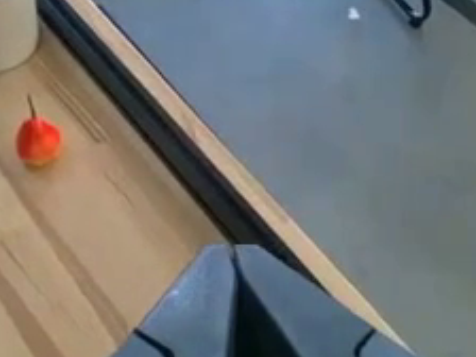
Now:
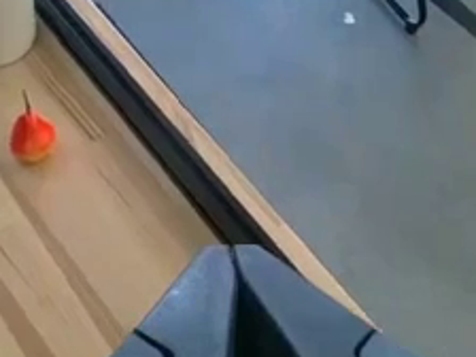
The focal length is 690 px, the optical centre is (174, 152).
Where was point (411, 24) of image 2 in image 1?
[415, 18]
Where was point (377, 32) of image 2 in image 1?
[381, 27]
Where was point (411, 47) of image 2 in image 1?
[416, 41]
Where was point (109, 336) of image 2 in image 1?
[118, 338]
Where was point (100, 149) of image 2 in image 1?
[106, 151]
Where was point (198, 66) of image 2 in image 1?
[203, 66]
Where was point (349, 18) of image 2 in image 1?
[353, 13]
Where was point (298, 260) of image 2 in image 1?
[306, 257]
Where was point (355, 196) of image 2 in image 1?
[364, 192]
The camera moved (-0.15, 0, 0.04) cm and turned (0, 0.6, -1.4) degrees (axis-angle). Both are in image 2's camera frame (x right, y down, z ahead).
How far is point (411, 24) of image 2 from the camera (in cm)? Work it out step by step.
Match in image 1: (415, 18)
Lens distortion: small
Without the rotation = (415, 18) rotated by (0, -0.6, 1.4) degrees = (410, 24)
Parallax in x = 410 - 411 = -1 px, too small to triangulate
Depth: about 182.8 cm
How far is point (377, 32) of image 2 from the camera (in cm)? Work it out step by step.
Match in image 1: (381, 27)
Lens distortion: small
Without the rotation = (381, 27) rotated by (0, -0.6, 1.4) degrees = (376, 32)
Parallax in x = 376 - 377 = -1 px, too small to triangulate
Depth: about 184.3 cm
